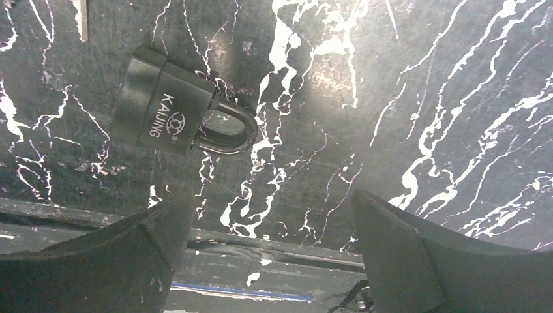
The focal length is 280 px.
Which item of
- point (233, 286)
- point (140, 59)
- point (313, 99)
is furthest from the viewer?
point (233, 286)

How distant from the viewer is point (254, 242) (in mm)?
286

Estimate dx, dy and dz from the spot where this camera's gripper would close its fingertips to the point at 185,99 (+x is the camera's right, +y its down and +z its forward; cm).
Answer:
(-4.6, -5.3, 1.6)

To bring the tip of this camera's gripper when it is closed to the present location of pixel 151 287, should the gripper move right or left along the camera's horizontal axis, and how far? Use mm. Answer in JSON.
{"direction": "left", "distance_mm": 37}

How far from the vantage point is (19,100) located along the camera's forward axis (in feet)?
0.600

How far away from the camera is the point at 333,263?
0.322m

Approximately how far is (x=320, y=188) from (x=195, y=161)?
0.355 ft

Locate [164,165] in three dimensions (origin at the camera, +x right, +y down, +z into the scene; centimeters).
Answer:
(-8.8, 0.5, 22.1)

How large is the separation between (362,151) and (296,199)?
7.1 centimetres

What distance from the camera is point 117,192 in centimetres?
23.3

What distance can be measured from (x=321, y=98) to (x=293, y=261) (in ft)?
0.643

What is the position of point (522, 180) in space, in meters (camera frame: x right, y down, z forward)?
(0.230, 0.020, 0.261)

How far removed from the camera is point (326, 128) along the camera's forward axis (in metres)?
0.212

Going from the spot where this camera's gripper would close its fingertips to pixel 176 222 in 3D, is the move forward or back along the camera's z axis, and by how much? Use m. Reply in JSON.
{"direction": "back", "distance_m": 0.026}

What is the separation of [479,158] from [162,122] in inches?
10.06

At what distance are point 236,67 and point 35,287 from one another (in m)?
0.154

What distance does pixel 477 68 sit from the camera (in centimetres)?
19.3

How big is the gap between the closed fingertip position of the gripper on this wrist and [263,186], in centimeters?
9.3

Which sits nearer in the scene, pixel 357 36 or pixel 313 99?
pixel 357 36

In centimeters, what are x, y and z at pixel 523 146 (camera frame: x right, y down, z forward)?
(20.9, -1.1, 23.7)

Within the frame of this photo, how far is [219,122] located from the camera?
0.666 feet

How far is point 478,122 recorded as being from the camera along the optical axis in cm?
21.9

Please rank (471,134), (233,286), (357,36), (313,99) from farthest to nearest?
1. (233,286)
2. (471,134)
3. (313,99)
4. (357,36)

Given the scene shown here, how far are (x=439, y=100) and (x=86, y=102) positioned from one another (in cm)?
24.7

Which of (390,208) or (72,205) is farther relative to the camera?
(72,205)

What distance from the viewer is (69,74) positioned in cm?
17.5

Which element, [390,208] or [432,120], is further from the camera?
[432,120]
